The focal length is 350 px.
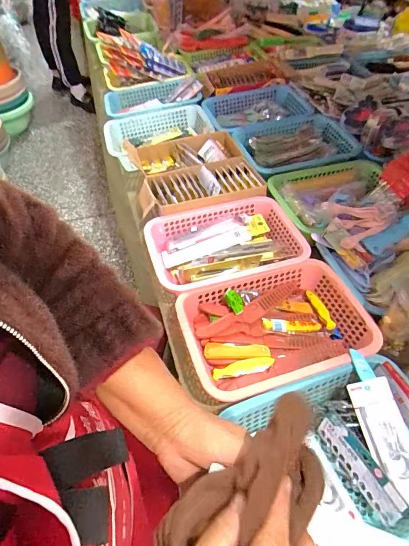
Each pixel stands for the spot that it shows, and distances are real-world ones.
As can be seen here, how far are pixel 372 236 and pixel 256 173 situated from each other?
0.325 meters

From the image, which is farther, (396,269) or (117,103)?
(117,103)

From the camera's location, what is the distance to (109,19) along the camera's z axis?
1.530 meters

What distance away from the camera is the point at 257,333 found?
0.628 meters

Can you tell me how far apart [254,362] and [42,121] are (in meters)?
2.054

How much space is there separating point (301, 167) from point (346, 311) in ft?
1.433

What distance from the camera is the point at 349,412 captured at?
0.520m

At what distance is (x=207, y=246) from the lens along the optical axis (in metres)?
0.768

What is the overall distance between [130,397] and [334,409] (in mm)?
355

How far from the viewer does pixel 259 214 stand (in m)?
0.813

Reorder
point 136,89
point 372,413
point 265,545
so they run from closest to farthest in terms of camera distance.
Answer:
point 265,545
point 372,413
point 136,89

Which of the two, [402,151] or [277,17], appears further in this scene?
[277,17]

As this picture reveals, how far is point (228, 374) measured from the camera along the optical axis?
59.5 centimetres

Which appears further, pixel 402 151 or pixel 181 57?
pixel 181 57

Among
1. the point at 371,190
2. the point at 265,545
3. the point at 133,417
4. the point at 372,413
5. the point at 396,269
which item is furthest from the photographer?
the point at 371,190

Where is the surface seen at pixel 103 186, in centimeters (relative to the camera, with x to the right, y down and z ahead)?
(-44.5, -38.0, 155.4)

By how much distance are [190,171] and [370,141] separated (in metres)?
0.474

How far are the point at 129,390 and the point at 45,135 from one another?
184.2 cm

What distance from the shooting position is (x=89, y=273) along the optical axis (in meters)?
0.329

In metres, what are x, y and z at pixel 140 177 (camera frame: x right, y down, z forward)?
(-0.180, -0.266, 0.992)

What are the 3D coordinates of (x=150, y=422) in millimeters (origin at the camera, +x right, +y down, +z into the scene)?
(-47, 130, 308)

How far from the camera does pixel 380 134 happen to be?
2.950 ft

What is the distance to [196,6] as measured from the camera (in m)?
1.674
